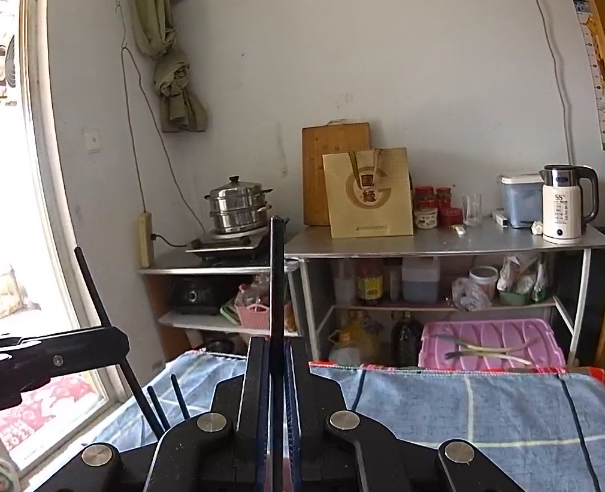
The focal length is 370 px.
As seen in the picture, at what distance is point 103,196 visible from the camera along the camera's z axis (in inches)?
51.77

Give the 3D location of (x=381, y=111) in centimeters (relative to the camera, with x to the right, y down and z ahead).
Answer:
(33.9, -56.8, 146.5)

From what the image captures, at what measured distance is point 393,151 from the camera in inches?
48.84

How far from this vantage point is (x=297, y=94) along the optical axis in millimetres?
1559

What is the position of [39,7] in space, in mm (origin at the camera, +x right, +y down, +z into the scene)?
(-1027, -985, 964)

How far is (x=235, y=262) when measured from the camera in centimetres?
133.8

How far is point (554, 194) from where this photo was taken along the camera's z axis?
3.071 feet

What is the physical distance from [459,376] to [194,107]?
1658 millimetres

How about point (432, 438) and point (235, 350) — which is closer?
point (432, 438)

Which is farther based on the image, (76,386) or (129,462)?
(76,386)

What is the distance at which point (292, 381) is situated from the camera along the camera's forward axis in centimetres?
9.5

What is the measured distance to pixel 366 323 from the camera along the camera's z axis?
161.4 centimetres

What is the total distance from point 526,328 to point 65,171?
1849 millimetres

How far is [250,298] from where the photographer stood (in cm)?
139.0

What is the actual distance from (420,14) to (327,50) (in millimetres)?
445

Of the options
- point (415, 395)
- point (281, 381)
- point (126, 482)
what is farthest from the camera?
point (415, 395)

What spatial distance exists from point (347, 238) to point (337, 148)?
1.367 ft

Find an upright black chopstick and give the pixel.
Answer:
(275,274)
